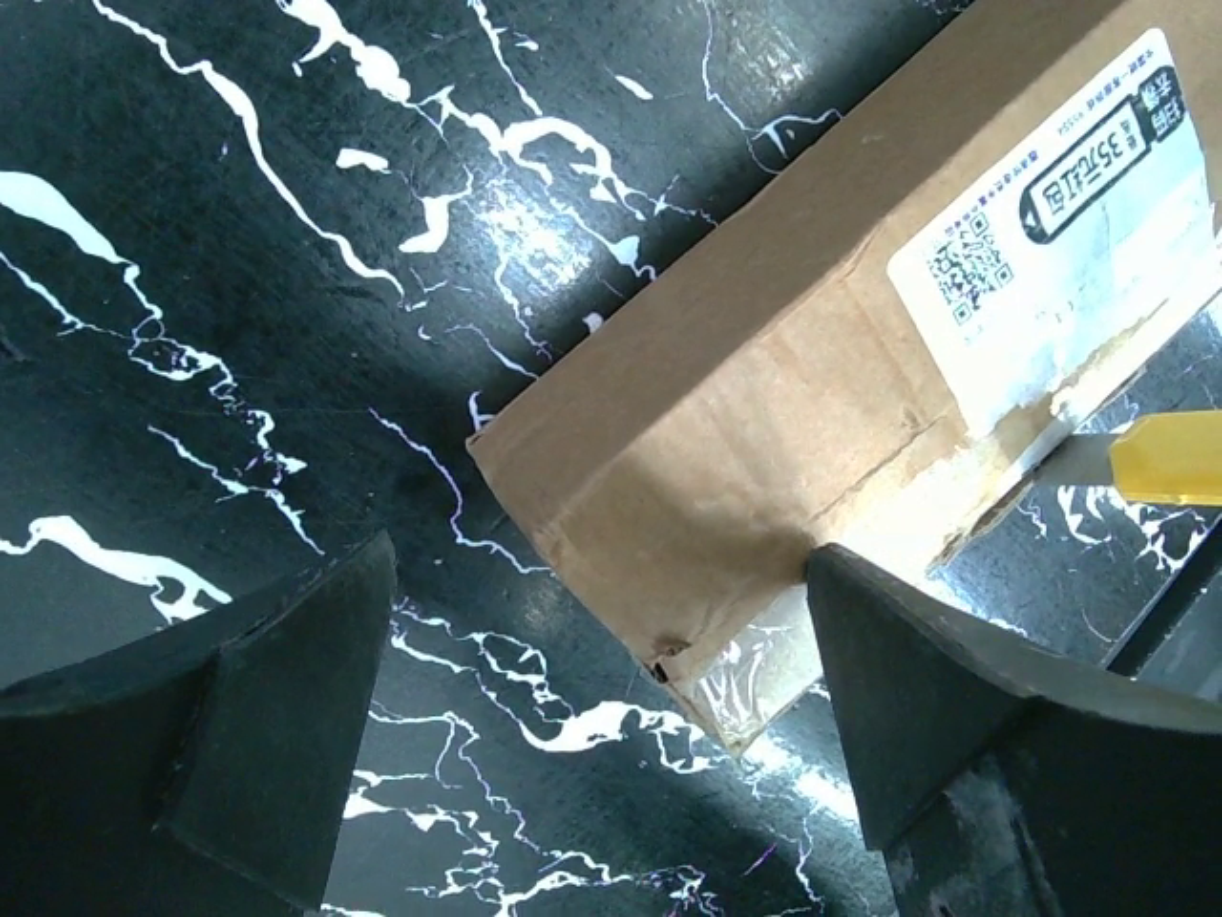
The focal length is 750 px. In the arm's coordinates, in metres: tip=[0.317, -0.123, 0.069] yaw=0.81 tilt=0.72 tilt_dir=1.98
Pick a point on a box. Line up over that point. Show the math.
Box: at (850, 371)
Spot straight below the gripper: (604, 562)
Gap right in the picture ≈ 0.046 m
Gap up in the picture ≈ 0.039 m
Picture right, in the arm's axes = (cos(yaw), sin(yaw)) = (cos(0.81), sin(0.81)) = (0.689, 0.724)
Picture up, in the arm's axes = (-sin(yaw), cos(yaw)) = (-0.724, 0.689)
Move = gap right × picture right + gap up × picture up = 0.046 × (0.689, 0.724) + 0.039 × (-0.724, 0.689) = (0.003, 0.060) m
New position = tip + move = (0.317, -0.123) + (0.003, 0.060) = (0.320, -0.063) m
Length of the move = √(0.003² + 0.060²) = 0.060 m
Lined up before moving (within 0.02 m)? 0.060 ≥ 0.02, so no
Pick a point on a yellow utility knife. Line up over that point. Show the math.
Yellow utility knife: at (1165, 459)
Spot straight below the gripper: (604, 562)
Gap right in the picture ≈ 0.100 m
Gap up in the picture ≈ 0.024 m
Picture right, in the arm's axes = (cos(yaw), sin(yaw)) = (cos(0.81), sin(0.81)) = (0.689, 0.724)
Picture up, in the arm's axes = (-sin(yaw), cos(yaw)) = (-0.724, 0.689)
Move = gap right × picture right + gap up × picture up = 0.100 × (0.689, 0.724) + 0.024 × (-0.724, 0.689) = (0.052, 0.089) m
New position = tip + move = (0.317, -0.123) + (0.052, 0.089) = (0.369, -0.034) m
Length of the move = √(0.052² + 0.089²) = 0.103 m
Lined up before moving (within 0.02 m)? 0.103 ≥ 0.02, so no
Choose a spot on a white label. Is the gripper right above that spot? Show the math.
White label: at (1083, 228)
Spot straight below the gripper: (604, 562)
Gap right in the picture ≈ 0.099 m
Gap up in the picture ≈ 0.068 m
Picture right, in the arm's axes = (cos(yaw), sin(yaw)) = (cos(0.81), sin(0.81)) = (0.689, 0.724)
Picture up, in the arm's axes = (-sin(yaw), cos(yaw)) = (-0.724, 0.689)
Move = gap right × picture right + gap up × picture up = 0.099 × (0.689, 0.724) + 0.068 × (-0.724, 0.689) = (0.019, 0.119) m
New position = tip + move = (0.317, -0.123) + (0.019, 0.119) = (0.336, -0.004) m
Length of the move = √(0.019² + 0.119²) = 0.121 m
Lined up (within 0.02 m)? 0.121 ≥ 0.02, so no
